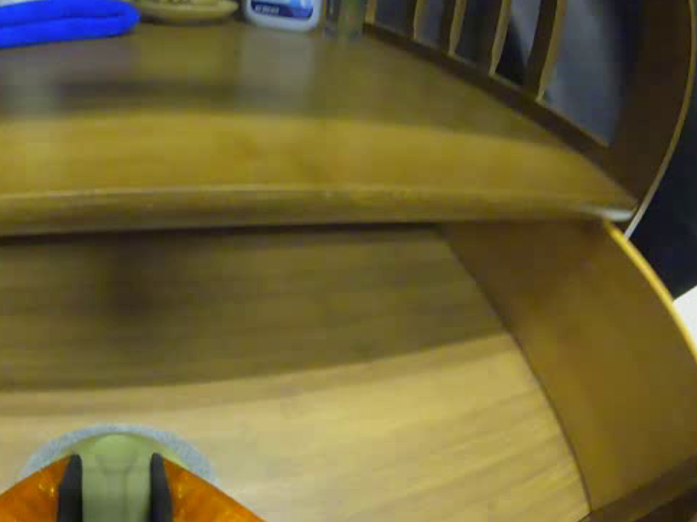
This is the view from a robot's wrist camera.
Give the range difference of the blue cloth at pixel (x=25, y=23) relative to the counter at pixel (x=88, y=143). 6.7 centimeters
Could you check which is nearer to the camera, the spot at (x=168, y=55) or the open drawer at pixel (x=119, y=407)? The open drawer at pixel (x=119, y=407)
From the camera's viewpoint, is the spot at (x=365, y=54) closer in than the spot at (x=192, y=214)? No
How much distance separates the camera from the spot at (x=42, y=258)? 20.8 centimeters
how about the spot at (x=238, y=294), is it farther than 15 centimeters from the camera Yes
